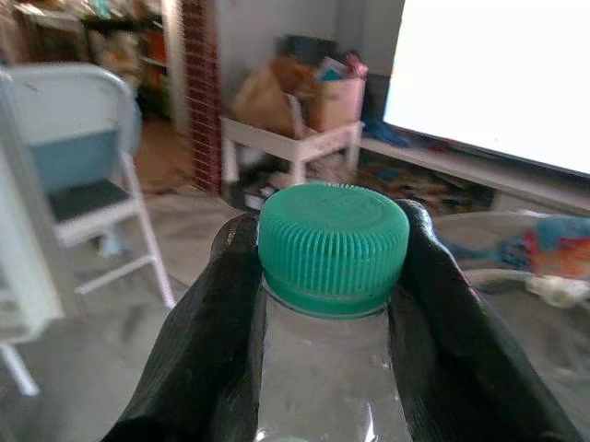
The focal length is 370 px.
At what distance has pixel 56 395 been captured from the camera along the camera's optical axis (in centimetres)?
88.8

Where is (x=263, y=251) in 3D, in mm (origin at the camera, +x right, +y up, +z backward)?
(-6, -7, -73)

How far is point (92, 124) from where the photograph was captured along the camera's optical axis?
0.873 m

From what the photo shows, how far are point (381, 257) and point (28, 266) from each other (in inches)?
30.54

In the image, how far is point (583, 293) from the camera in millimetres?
871

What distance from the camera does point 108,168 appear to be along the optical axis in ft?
3.327

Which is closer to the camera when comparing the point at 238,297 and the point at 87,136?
the point at 238,297

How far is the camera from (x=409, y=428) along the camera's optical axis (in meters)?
0.071

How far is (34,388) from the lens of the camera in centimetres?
89.7

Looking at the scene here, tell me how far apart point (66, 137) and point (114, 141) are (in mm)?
124

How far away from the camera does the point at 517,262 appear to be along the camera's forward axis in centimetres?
115.4

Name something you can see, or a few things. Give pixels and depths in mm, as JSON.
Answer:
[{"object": "green cap", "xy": [335, 242], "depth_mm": 66}]

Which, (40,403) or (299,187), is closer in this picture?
(299,187)

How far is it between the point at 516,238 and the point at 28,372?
57.11 inches

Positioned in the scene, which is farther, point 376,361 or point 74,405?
point 74,405

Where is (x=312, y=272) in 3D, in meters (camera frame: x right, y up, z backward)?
(0.003, -0.010, -0.067)

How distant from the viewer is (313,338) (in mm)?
77

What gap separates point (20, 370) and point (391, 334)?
1078 mm
